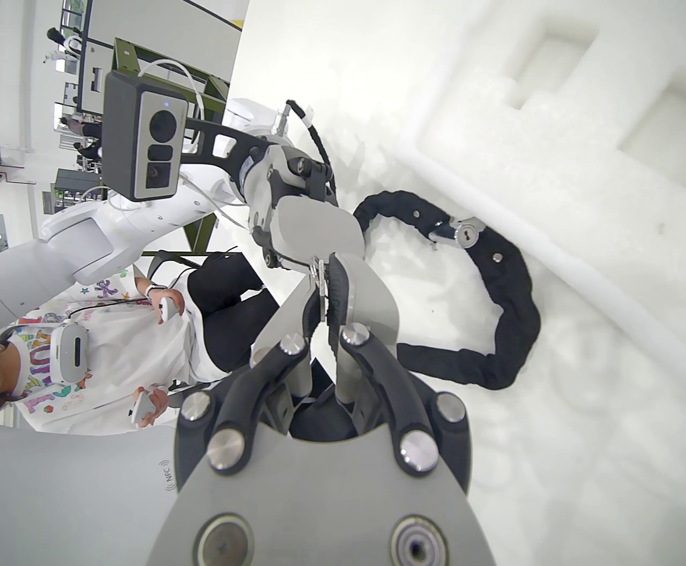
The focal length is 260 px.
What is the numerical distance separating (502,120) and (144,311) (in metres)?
0.95

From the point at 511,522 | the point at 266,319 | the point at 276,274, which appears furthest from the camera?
the point at 266,319

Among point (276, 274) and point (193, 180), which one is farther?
point (276, 274)

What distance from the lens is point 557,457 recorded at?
19.2 cm

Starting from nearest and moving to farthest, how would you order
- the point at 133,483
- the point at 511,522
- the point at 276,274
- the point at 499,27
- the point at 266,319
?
the point at 499,27
the point at 511,522
the point at 133,483
the point at 276,274
the point at 266,319

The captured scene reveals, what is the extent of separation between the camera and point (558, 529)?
0.19 m

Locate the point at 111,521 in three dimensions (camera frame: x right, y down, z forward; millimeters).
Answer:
(-241, 268, 239)

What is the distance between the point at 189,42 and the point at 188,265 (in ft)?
4.85

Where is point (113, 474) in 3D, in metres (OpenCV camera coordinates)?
(-0.262, 0.238, 0.274)

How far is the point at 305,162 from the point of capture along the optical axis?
162 mm

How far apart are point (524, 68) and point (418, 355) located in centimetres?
25.3

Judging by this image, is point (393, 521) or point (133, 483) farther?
point (133, 483)

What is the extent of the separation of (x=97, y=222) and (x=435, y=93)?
1.371ft

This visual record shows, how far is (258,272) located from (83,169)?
24.035ft

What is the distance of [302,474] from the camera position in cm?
5.5

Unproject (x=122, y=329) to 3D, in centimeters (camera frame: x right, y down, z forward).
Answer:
(-61.6, 16.5, 71.2)

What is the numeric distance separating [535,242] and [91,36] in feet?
6.82

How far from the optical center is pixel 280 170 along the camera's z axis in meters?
0.17

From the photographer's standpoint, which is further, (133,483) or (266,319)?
(266,319)

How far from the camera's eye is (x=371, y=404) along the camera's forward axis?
7.7cm

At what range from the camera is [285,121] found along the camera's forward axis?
0.23 m

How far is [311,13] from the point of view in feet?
1.12

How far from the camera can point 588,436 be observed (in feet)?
0.58
